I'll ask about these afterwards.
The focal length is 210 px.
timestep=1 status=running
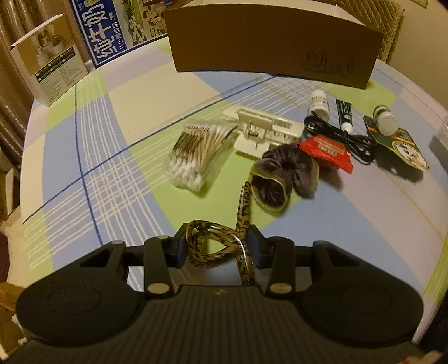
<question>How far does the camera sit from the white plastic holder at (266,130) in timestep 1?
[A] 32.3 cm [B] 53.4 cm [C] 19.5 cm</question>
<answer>C</answer>
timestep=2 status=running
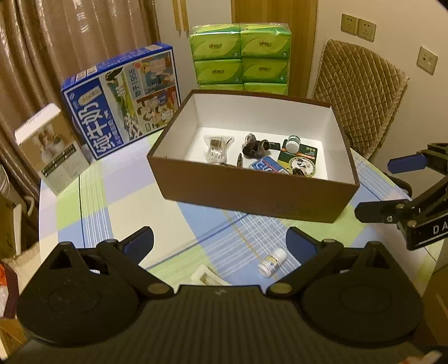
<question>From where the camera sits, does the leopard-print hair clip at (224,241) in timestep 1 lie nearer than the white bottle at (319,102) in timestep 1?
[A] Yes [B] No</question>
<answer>A</answer>
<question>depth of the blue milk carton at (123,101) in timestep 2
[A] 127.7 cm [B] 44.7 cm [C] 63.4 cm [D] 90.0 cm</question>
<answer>B</answer>
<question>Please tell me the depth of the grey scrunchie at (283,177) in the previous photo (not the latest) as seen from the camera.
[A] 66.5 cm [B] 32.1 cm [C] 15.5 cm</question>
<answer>C</answer>
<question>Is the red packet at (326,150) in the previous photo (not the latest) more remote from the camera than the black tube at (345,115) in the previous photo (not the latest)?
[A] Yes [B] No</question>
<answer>B</answer>
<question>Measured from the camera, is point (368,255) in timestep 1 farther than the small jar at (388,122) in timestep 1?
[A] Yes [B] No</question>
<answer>B</answer>
